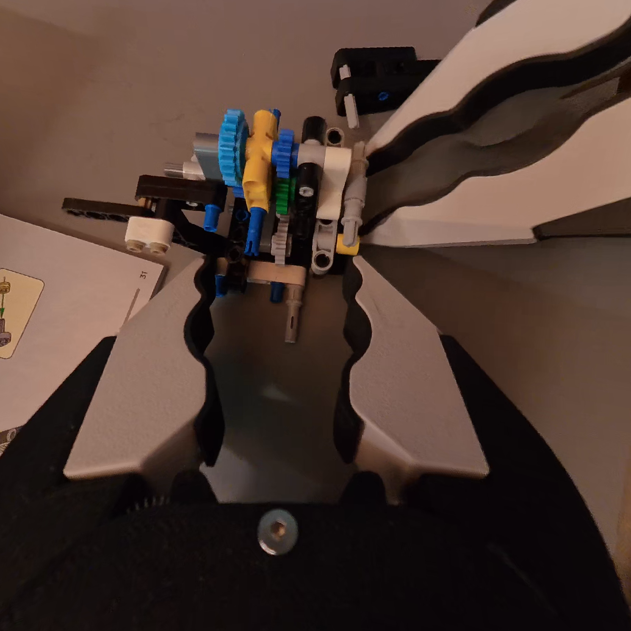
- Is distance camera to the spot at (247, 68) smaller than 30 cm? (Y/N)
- Y
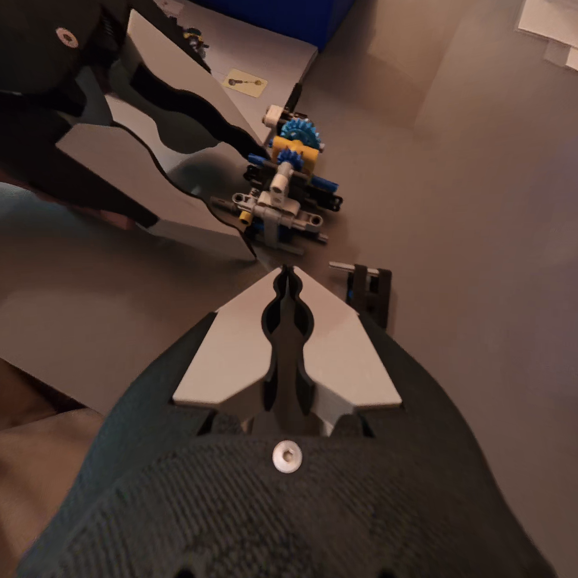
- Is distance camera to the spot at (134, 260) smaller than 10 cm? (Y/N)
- N
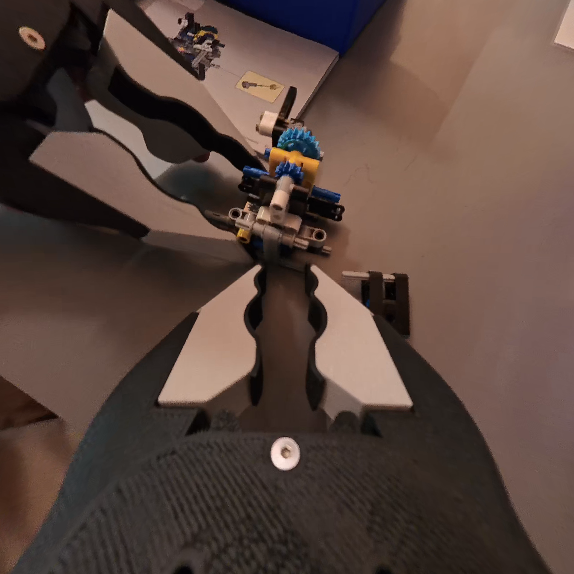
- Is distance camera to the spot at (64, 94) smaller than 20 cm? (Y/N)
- Y
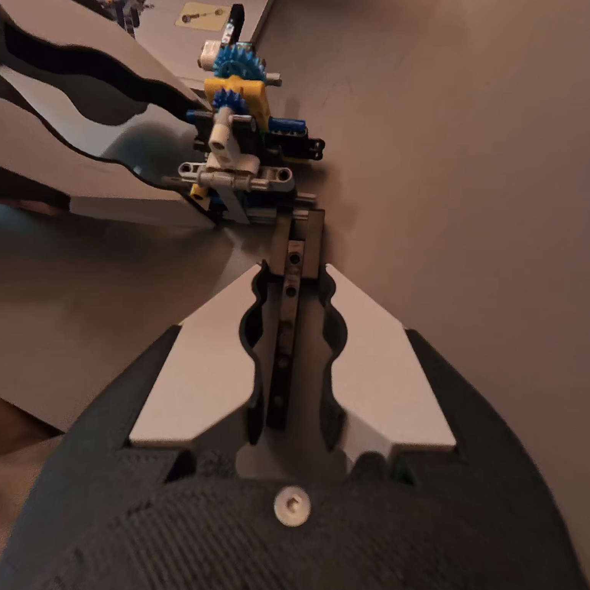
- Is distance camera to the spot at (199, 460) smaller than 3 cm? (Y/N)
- N
